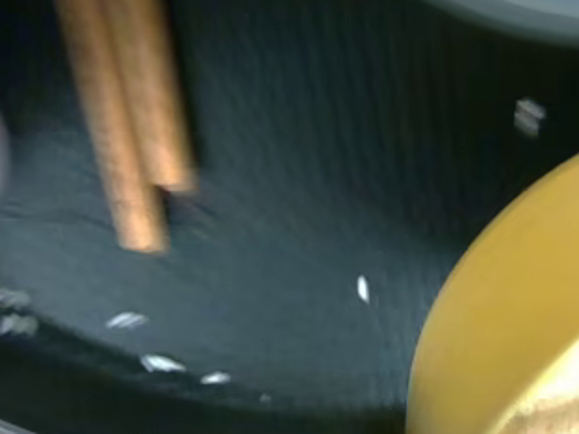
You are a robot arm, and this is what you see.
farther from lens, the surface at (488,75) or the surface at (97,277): The surface at (97,277)
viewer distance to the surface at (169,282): 174 mm
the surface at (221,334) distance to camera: 179 mm
